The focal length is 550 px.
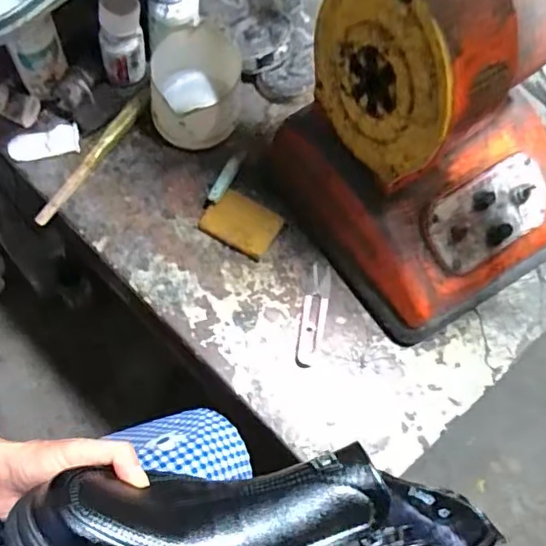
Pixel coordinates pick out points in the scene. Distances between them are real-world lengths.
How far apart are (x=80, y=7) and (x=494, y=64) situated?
16.86 inches

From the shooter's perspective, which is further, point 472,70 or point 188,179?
point 188,179

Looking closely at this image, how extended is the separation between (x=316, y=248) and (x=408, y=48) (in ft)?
0.677

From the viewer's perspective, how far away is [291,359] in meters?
0.507

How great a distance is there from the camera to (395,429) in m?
0.494

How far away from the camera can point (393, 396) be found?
50.6cm

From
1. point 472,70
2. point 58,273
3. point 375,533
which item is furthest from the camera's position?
point 58,273

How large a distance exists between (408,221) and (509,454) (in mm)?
593

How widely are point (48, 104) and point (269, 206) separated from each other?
25.3cm

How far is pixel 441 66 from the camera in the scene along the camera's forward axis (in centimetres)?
38.4

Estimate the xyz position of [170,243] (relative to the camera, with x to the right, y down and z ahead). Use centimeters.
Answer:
(-10.5, -2.6, 54.7)

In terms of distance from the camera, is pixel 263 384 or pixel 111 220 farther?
pixel 111 220

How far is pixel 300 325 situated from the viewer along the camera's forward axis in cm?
52.6

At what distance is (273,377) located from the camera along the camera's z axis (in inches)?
19.50

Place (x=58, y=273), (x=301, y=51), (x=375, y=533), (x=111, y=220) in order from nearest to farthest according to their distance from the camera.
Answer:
(x=375, y=533) → (x=111, y=220) → (x=301, y=51) → (x=58, y=273)

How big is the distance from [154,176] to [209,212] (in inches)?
2.88

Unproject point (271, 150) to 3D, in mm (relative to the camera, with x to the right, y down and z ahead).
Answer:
(-7, -113, 575)

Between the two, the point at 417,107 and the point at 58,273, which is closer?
the point at 417,107

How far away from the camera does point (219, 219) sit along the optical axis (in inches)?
21.80

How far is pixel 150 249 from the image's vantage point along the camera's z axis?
54.1 centimetres

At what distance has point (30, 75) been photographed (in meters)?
0.555

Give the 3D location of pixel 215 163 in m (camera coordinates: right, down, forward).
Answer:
(-0.065, -0.106, 0.589)

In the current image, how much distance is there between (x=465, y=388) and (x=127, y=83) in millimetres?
455
